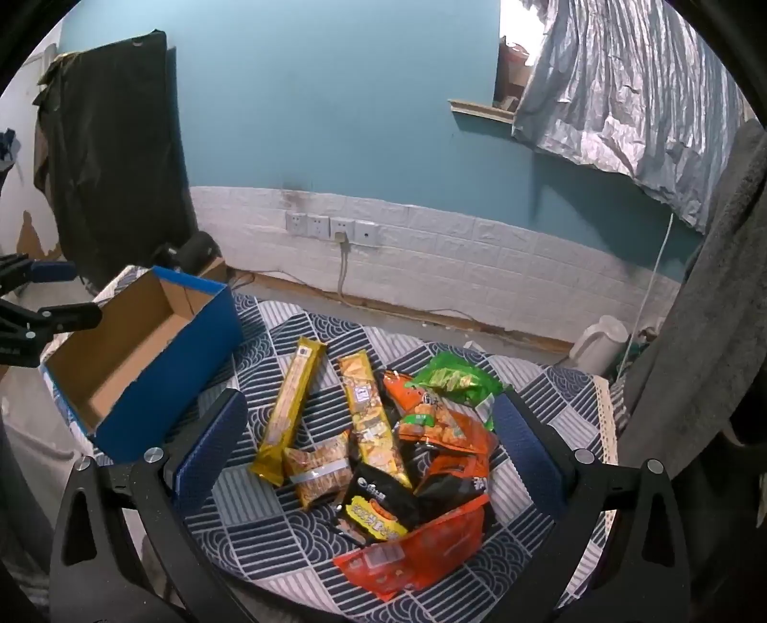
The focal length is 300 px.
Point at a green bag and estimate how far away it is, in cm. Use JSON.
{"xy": [456, 378], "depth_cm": 37.6}
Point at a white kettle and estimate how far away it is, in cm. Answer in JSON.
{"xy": [598, 343], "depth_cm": 70.3}
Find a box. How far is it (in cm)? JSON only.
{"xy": [182, 383], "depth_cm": 34.3}
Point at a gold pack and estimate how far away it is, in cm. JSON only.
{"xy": [369, 422], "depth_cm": 33.2}
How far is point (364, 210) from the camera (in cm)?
88.0
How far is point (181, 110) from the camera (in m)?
0.780
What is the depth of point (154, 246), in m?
0.940
